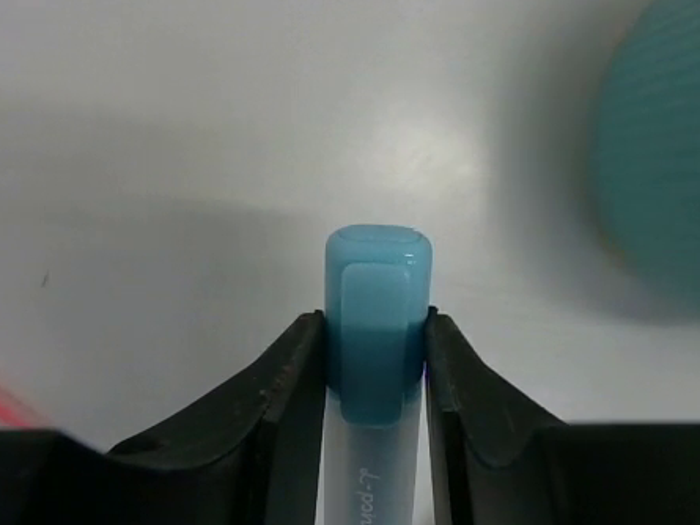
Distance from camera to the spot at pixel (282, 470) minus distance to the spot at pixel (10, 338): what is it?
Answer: around -14.3 centimeters
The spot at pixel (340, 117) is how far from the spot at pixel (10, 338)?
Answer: around 14.4 centimeters
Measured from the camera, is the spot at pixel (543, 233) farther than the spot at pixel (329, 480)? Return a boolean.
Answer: true
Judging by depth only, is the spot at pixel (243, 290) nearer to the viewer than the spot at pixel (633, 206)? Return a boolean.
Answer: false
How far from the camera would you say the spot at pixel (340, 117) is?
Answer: around 23.2 centimeters
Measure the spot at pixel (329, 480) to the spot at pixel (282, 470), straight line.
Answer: around 6.3 centimeters
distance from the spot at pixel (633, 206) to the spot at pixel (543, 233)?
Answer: around 4.7 centimeters
